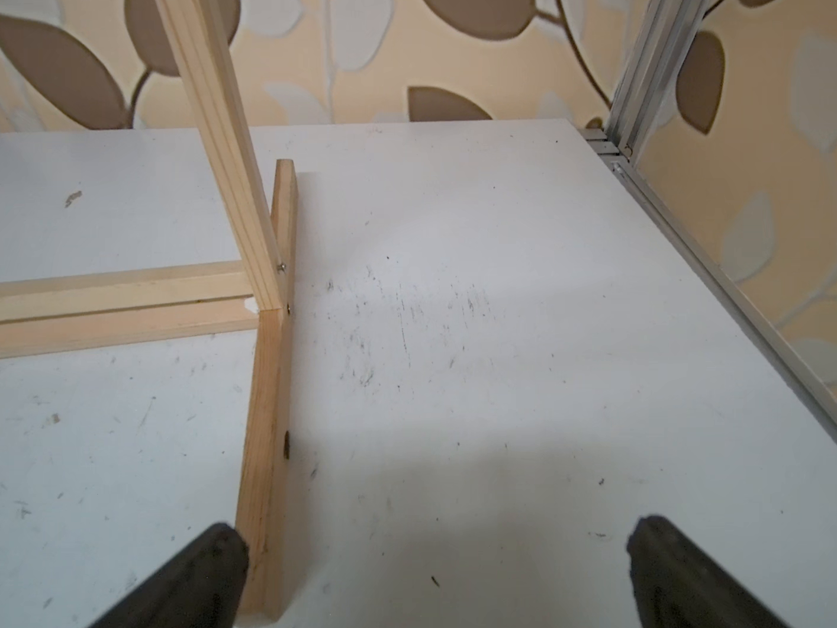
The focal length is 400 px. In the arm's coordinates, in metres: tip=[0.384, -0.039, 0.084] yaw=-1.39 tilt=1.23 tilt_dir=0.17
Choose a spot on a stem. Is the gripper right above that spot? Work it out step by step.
Stem: pixel (565, 25)
Going straight down, the gripper lands at: (423, 612)
Offset right in the picture ≈ 0.116 m
Offset up in the picture ≈ 0.400 m
Picture right, in the arm's axes = (cos(yaw), sin(yaw)) = (cos(-1.39), sin(-1.39)) = (0.180, -0.984)
Picture up, in the arm's axes = (-sin(yaw), cos(yaw)) = (0.984, 0.180)
Move = offset right × picture right + offset up × picture up = 0.116 × (0.180, -0.984) + 0.400 × (0.984, 0.180) = (0.414, -0.042) m
Target = tip + move = (0.384, -0.039) + (0.414, -0.042) = (0.798, -0.081) m
Distance to move = √(0.414² + (-0.042)²) = 0.416 m
Lined up (within 0.02 m)? 0.416 ≥ 0.02, so no
